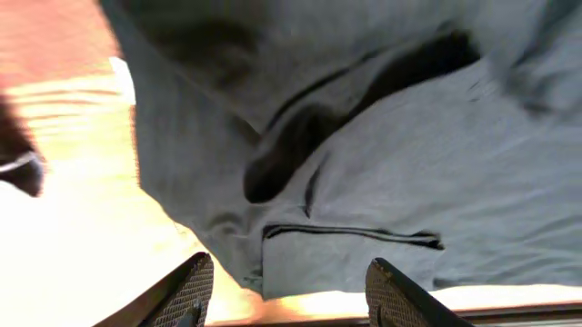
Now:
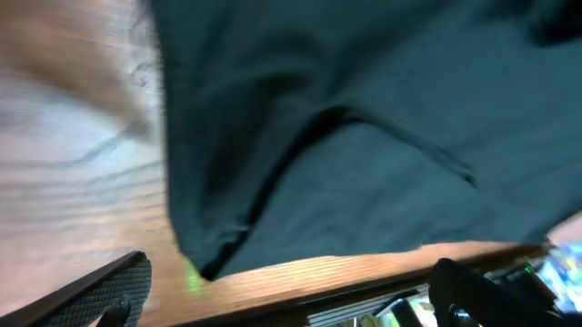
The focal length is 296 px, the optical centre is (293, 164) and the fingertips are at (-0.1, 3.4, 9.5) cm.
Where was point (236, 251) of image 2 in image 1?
[265, 287]
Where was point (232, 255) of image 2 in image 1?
[264, 290]
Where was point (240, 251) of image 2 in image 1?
[266, 287]
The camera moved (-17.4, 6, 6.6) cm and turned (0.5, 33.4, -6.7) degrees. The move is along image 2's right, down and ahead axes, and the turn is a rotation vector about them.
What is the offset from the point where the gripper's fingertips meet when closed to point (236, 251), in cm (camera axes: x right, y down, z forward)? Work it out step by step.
Match in image 1: (265, 287)
Lens distortion: small
Corrected for the turn = (265, 287) rotated by (-0.5, -33.4, 6.7) degrees = (33, 310)
Parallax in x = 33 - 236 = -203 px
Pixels from centre = 33 - 293 = -260 px
Depth = (focal length * move right - pixels from centre * move ahead) / parallax = (296 * (-17.4) - (-260) * 6.6) / (-203) = (-5150.4 - (-1716)) / (-203) = -3434.4 / (-203) = 16.9 cm
Right of the camera = (x - centre x) * depth / focal length = (236 - 293) * 16.9 / 296 = -3.3 cm
Down from the camera = (y - centre y) * depth / focal length = (251 - 164) * 16.9 / 296 = 5.0 cm
Offset = (right, down, depth) - fingertips = (-3.3, 5.0, 16.9) - (-0.1, 3.4, 9.5) = (-3.2, 1.6, 7.4) cm
Would closing now pinch that exact spot? no
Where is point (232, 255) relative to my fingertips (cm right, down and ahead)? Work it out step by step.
Match in image 1: (264, 290)
Lens distortion: small
Corrected for the turn = (264, 290) rotated by (-0.5, -33.4, 6.7) degrees = (31, 314)
Parallax in x = 31 - 232 = -201 px
Pixels from centre = 31 - 293 = -262 px
Depth = (focal length * move right - pixels from centre * move ahead) / parallax = (296 * (-17.4) - (-262) * 6.6) / (-201) = (-5150.4 - (-1729.2)) / (-201) = -3421.2 / (-201) = 17.0 cm
Right of the camera = (x - centre x) * depth / focal length = (232 - 293) * 17.0 / 296 = -3.5 cm
Down from the camera = (y - centre y) * depth / focal length = (255 - 164) * 17.0 / 296 = 5.2 cm
Offset = (right, down, depth) - fingertips = (-3.5, 5.2, 17.0) - (-0.1, 3.4, 9.5) = (-3.4, 1.8, 7.5) cm
Would closing now pinch that exact spot? no
